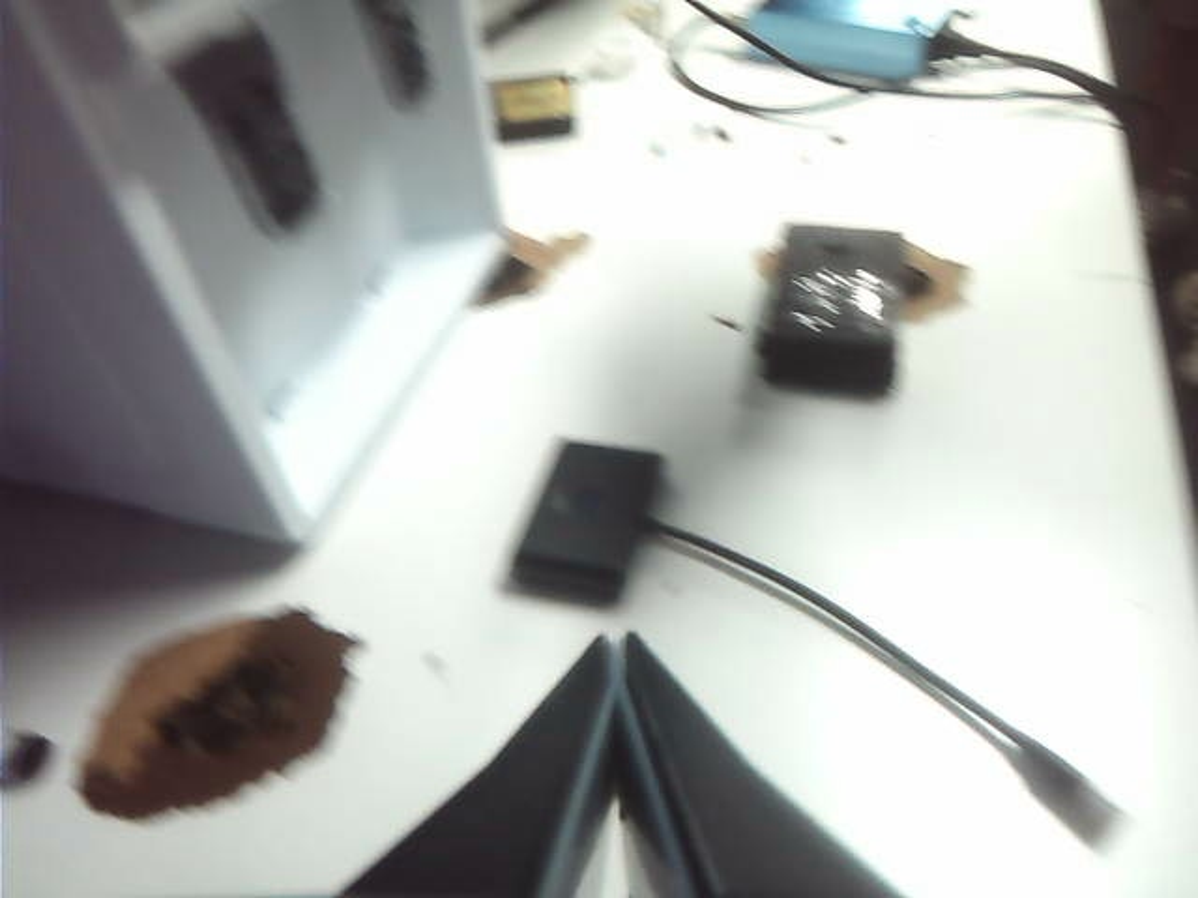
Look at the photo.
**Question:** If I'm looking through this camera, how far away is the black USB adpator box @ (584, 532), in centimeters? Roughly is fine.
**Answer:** 34 cm.

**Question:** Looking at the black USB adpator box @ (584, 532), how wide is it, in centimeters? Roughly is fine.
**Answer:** 4 cm.

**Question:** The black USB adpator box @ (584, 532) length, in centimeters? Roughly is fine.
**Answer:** 7 cm.

